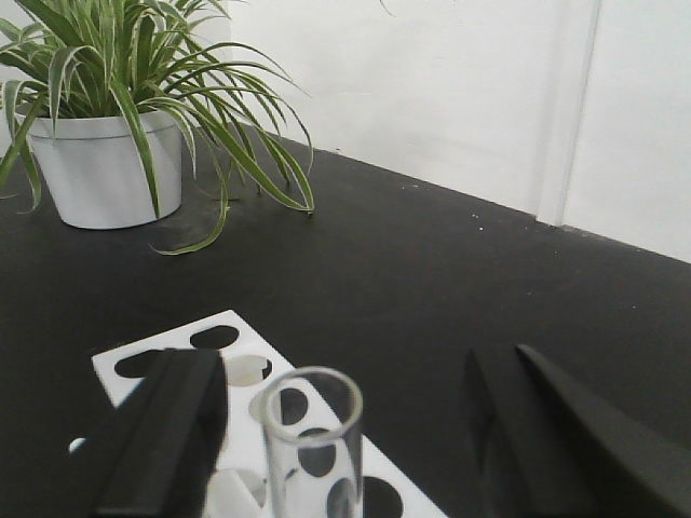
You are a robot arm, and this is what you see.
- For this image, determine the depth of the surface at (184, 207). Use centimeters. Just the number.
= 66.4
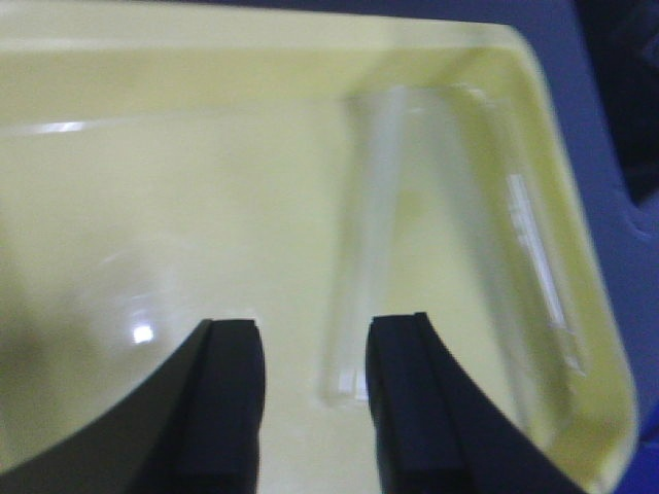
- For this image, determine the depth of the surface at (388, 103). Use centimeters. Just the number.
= 27.8
